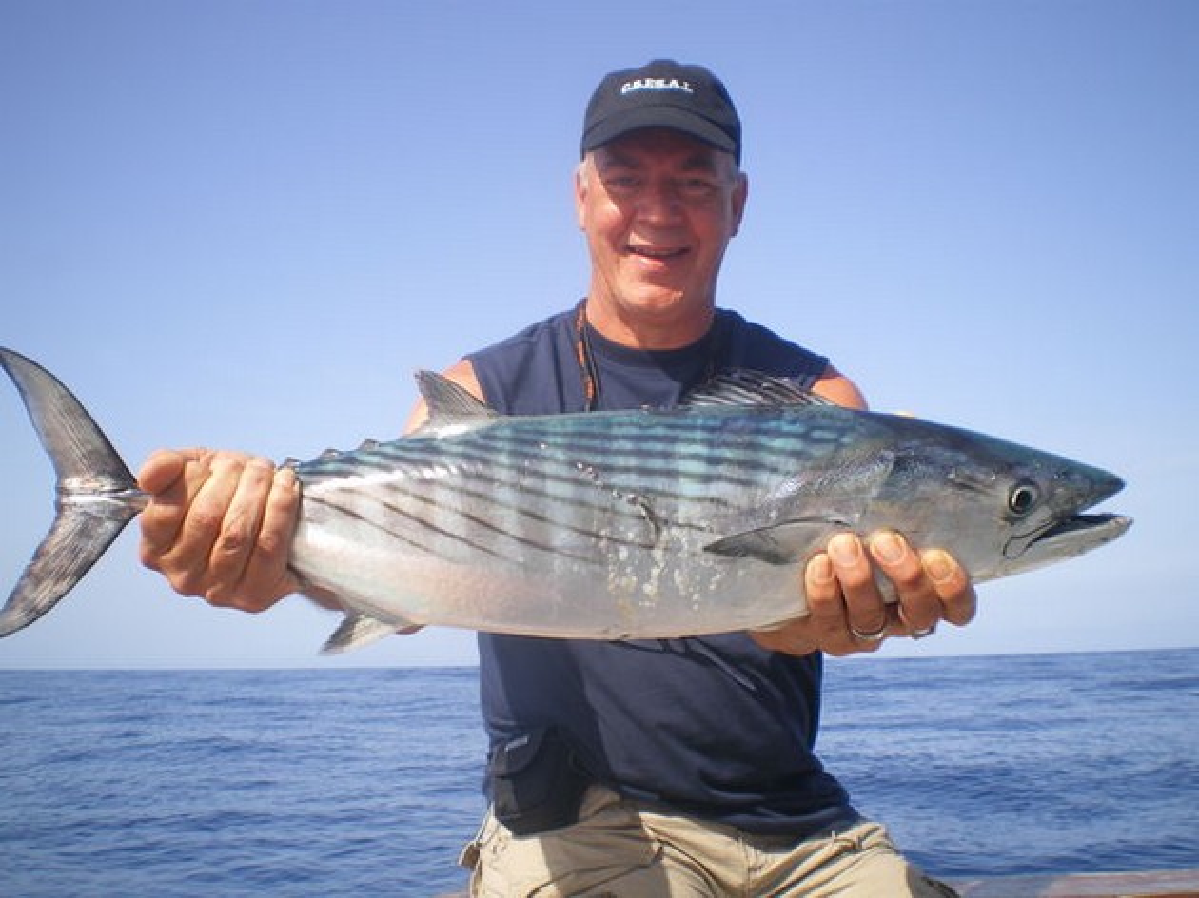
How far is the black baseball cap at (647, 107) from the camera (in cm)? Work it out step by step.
Endpoints: (583, 118), (741, 124)
True size ≈ 15.8 cm
Size in pixels = √((741 − 583)² + (124 − 118)²) = 158 px
Focal length ≈ 1250 px
Depth = focal length × true size / size in pixels = 1250 × 15.8 / 158 = 125.0 cm
